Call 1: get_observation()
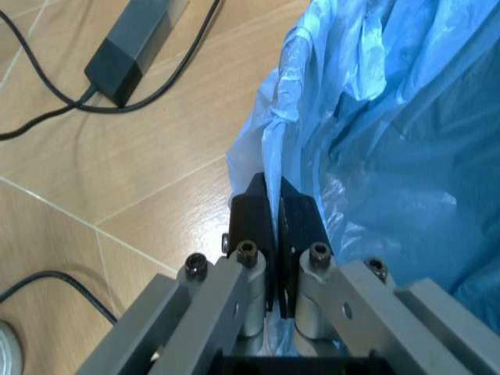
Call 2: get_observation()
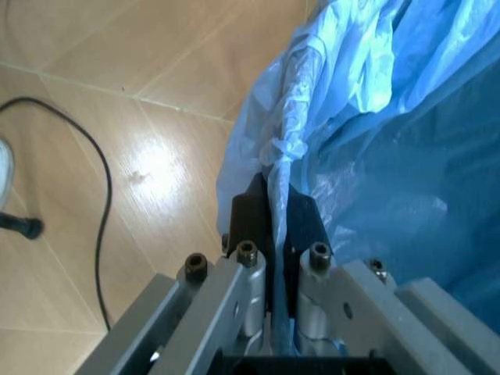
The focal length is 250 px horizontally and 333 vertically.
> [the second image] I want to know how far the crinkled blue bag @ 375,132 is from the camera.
21.8cm.
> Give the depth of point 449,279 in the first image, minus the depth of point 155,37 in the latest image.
-37.5cm.
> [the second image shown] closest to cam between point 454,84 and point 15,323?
Point 454,84.
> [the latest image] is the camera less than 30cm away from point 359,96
Yep.
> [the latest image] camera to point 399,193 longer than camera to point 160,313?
Yep.
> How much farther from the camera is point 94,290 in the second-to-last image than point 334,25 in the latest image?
20.1cm.
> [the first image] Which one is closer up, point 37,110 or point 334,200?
Point 334,200.
